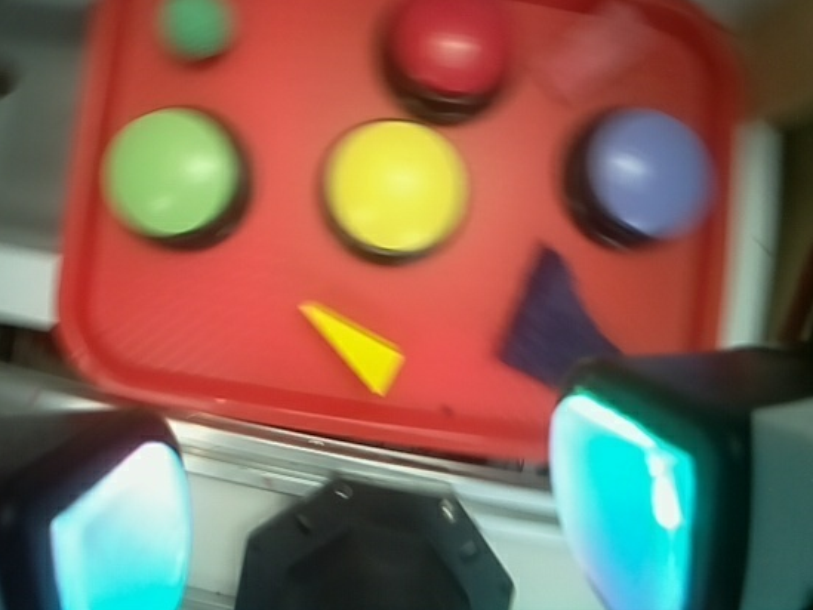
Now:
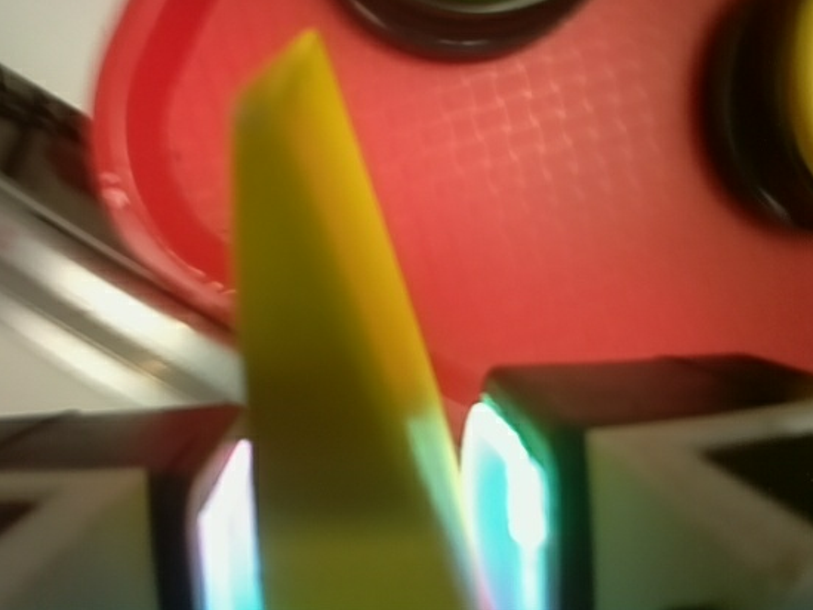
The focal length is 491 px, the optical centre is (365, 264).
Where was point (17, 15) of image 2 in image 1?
[26, 282]
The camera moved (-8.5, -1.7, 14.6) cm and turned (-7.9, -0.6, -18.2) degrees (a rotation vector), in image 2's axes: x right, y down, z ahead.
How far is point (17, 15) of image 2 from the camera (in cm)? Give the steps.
Same point in image 1: (26, 282)
Lens distortion: too large to triangulate
Estimated depth ≈ 14.0 cm
